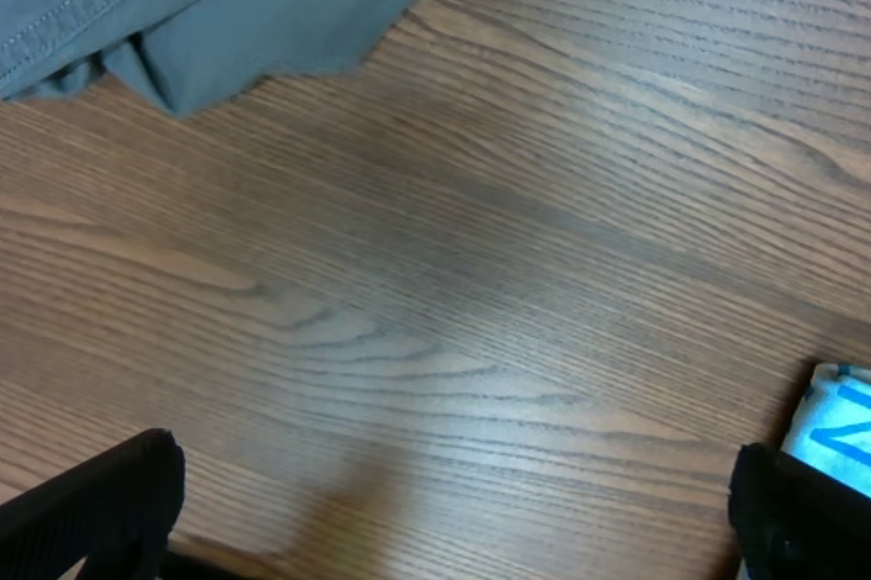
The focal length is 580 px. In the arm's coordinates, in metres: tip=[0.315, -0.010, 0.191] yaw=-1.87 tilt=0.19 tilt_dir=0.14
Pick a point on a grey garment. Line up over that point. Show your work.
Grey garment: at (191, 15)
Spot straight below the gripper: (493, 216)
Offset right in the picture ≈ -0.109 m
Offset up in the picture ≈ 0.085 m
Picture right, in the arm's axes = (cos(yaw), sin(yaw)) = (cos(-1.87), sin(-1.87)) = (-0.295, -0.956)
Picture up, in the arm's axes = (-sin(yaw), cos(yaw)) = (0.956, -0.295)
Move = offset right × picture right + offset up × picture up = -0.109 × (-0.295, -0.956) + 0.085 × (0.956, -0.295) = (0.113, 0.079) m
Target = tip + move = (0.315, -0.010) + (0.113, 0.079) = (0.428, 0.069) m
Distance to move = √(0.113² + 0.079²) = 0.138 m
Lined up to begin with (within 0.02 m)? 0.138 ≥ 0.02, so no
